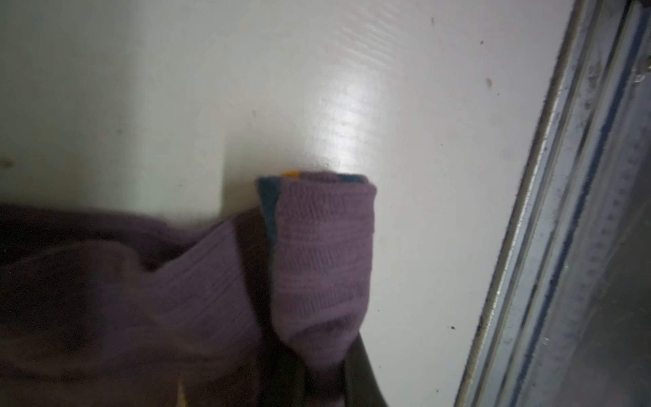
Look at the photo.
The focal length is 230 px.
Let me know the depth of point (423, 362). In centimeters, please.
14.2
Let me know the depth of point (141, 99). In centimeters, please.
6.9
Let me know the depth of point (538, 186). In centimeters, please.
14.5
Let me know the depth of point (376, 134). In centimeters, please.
9.9
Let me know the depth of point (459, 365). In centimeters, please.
15.7
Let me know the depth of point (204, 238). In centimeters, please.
7.5
